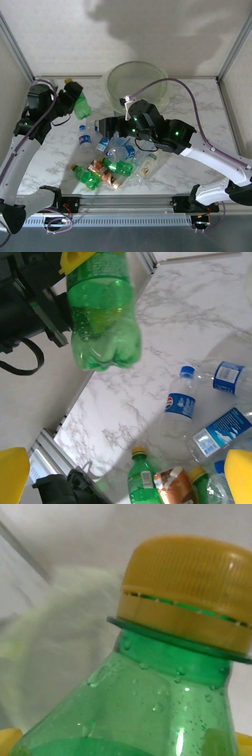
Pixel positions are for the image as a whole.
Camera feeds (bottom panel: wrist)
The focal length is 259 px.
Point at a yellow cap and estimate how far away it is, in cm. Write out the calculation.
Position in the image: (197, 590)
Endpoints: (182, 637), (212, 540)
Size in the image = √((212 - 182)² + (637 - 540)²) = 102 px
Real size ≈ 2.6 cm
Depth = focal length × real size / size in the image = 259 × 2.6 / 102 = 6.6 cm
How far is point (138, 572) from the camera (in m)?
0.07
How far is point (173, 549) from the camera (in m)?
0.07
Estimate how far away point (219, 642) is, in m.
0.07
